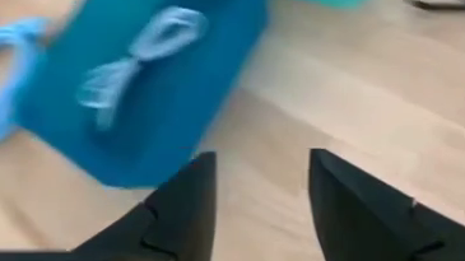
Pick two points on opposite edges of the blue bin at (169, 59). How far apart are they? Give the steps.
Actual span ≈ 13.5 cm
Edges: (83, 5), (226, 96)
Span in the image = √((226 − 83)² + (96 − 5)²) = 169 px
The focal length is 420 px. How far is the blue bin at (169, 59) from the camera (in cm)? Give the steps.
Distance = focal length × actual span / span in the image = 420 × 13.5 / 169 = 33.6 cm
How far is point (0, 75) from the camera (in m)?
0.429
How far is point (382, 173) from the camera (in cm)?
26.3
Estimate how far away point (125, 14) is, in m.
0.357
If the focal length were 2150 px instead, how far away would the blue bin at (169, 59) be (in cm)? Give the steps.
Distance = focal length × actual span / span in the image = 2150 × 13.5 / 169 = 171.7 cm
